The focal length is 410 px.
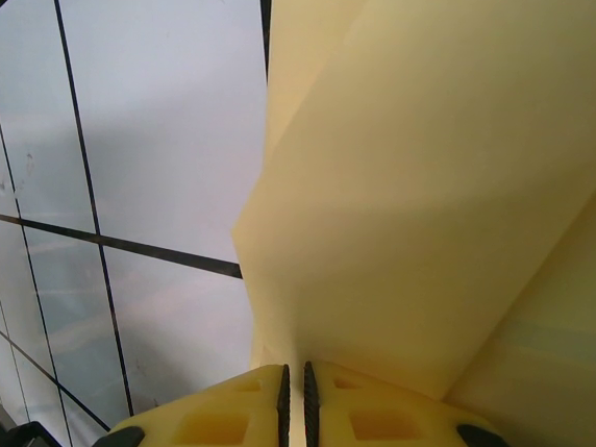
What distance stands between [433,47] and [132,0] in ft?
0.294

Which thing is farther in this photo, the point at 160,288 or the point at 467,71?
the point at 160,288

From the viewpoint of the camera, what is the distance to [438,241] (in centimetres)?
6.7

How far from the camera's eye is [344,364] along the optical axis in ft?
0.282

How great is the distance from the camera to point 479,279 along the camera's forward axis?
0.064 m

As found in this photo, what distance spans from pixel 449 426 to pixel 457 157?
4.0 cm

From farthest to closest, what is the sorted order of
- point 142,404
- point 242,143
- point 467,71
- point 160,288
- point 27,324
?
1. point 27,324
2. point 142,404
3. point 160,288
4. point 242,143
5. point 467,71

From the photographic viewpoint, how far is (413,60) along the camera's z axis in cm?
6.3

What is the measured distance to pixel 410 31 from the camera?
6.3cm

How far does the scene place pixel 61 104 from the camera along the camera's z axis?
15.5 cm

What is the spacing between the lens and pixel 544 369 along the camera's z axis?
6.1cm

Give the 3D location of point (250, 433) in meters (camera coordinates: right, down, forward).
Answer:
(-0.007, 0.031, 0.059)

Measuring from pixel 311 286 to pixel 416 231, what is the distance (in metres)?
0.028

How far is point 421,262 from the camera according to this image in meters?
0.069

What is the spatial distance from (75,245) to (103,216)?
3.7 centimetres

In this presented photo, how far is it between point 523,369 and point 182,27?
0.332ft

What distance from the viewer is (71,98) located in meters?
0.149

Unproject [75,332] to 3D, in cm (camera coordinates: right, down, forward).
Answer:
(-11.0, 5.4, 20.0)

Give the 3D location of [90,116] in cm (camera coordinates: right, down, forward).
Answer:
(-7.2, -3.7, 14.2)

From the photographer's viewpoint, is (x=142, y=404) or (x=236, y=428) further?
(x=142, y=404)

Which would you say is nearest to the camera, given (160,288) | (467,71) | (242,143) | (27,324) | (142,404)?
(467,71)

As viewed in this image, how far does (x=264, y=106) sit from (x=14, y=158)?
183 mm

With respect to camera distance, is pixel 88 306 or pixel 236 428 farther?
pixel 88 306
